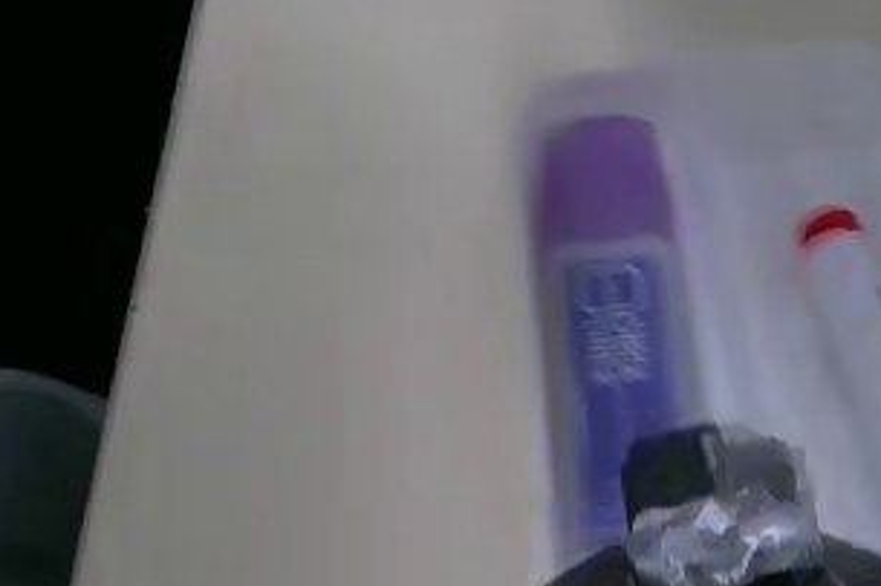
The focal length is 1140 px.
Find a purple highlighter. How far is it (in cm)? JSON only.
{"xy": [610, 284], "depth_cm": 21.6}
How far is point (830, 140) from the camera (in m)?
0.25
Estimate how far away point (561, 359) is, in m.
0.21
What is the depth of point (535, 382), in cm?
22.1
